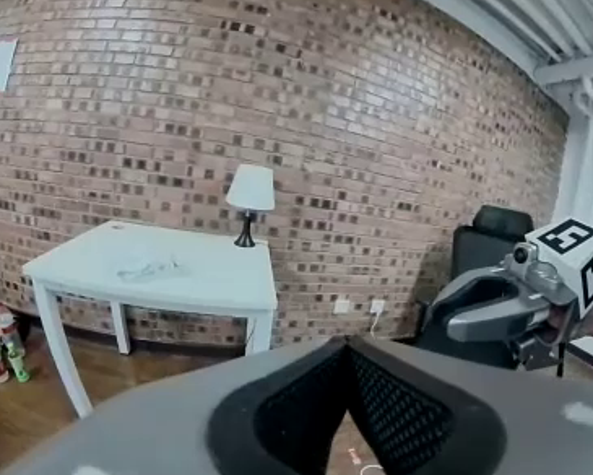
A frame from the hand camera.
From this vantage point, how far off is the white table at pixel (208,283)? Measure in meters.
About 0.746 meters.
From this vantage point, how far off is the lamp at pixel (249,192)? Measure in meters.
About 1.006 meters.
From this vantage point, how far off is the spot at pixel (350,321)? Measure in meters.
About 1.480 meters.
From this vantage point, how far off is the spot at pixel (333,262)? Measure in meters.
About 1.345 meters.
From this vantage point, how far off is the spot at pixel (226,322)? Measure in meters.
About 1.330 meters.
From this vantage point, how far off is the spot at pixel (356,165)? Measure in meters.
About 1.209 meters.
